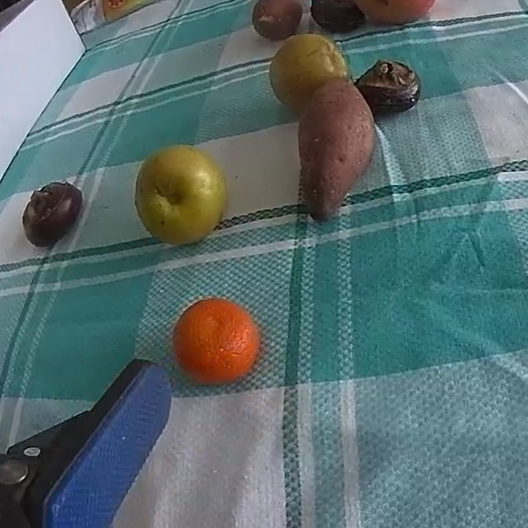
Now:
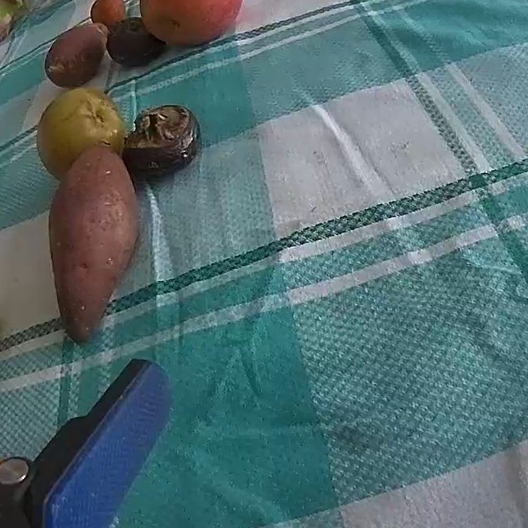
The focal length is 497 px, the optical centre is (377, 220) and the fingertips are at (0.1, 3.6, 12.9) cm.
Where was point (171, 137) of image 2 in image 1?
[403, 83]
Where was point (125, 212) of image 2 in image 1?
[370, 129]
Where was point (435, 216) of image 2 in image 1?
out of view
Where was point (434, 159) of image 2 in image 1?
out of view
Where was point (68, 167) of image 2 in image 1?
[314, 89]
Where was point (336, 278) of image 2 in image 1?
out of view
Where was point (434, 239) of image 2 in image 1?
out of view
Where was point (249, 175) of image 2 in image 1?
[462, 123]
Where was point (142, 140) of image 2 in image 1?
[379, 81]
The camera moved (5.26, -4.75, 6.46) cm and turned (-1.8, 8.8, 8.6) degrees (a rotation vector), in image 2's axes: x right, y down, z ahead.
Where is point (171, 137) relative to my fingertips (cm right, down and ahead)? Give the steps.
Same point in image 1: (403, 83)
Lens distortion: too large to triangulate
Depth by eye ≈ 20.6 cm
Right of the camera ≈ -9.2 cm
Down from the camera ≈ -3.7 cm
From the fingertips = (right, down, depth) − fingertips = (-9.2, -3.7, 20.6) − (0.1, 3.6, 12.9) = (-9.3, -7.3, 7.7) cm
Between the fingers? no
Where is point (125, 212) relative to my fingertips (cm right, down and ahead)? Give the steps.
Same point in image 1: (370, 129)
Lens distortion: too large to triangulate
Depth by eye ≈ 18.2 cm
Right of the camera ≈ -10.2 cm
Down from the camera ≈ -0.3 cm
From the fingertips = (right, down, depth) − fingertips = (-10.2, -0.3, 18.2) − (0.1, 3.6, 12.9) = (-10.3, -3.9, 5.3) cm
Between the fingers? no
